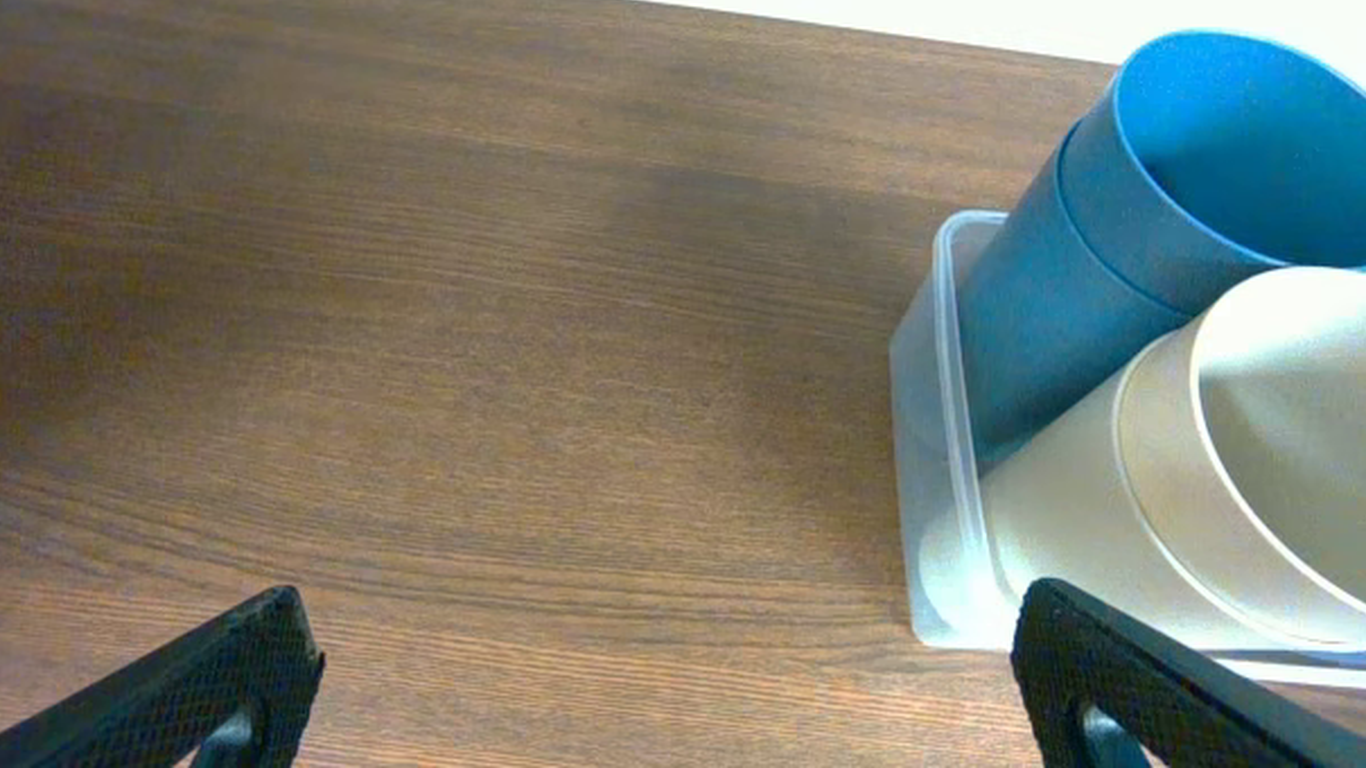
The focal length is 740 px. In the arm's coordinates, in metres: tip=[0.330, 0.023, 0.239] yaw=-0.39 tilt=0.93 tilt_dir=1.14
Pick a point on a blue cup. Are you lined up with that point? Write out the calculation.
Blue cup: pixel (1229, 147)
Going straight down, the gripper lands at: (631, 705)
Gap right in the image ≈ 0.202 m
Gap up in the image ≈ 0.173 m
Image right, in the arm's axes = (cos(yaw), sin(yaw)) = (cos(-0.39), sin(-0.39)) = (0.925, -0.380)
Image up, in the arm's axes = (-sin(yaw), cos(yaw)) = (0.380, 0.925)
Move = gap right × image right + gap up × image up = 0.202 × (0.925, -0.380) + 0.173 × (0.380, 0.925) = (0.253, 0.083) m
New position = tip + move = (0.330, 0.023) + (0.253, 0.083) = (0.583, 0.106) m
Length of the move = √(0.253² + 0.083²) = 0.266 m
Lined up (within 0.02 m)? 0.266 ≥ 0.02, so no
